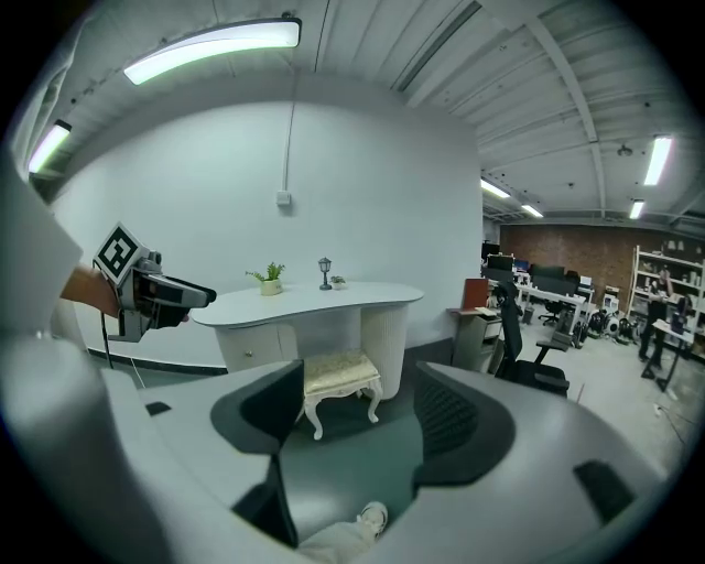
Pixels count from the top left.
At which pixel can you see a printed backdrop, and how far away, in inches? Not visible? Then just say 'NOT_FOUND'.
NOT_FOUND
Locate the stool and estimate the distance from the camera (inches). Not visible? Then just say 'NOT_FOUND'.
(344, 379), 27.8 inches
Where in the image can you see any table? Not visible? Then just say 'NOT_FOUND'.
(318, 301)
Is pixel (392, 258) nearer to the point the photo was taken from than pixel (355, 389)? True or false?
False
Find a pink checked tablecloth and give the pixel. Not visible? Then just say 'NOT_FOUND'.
NOT_FOUND
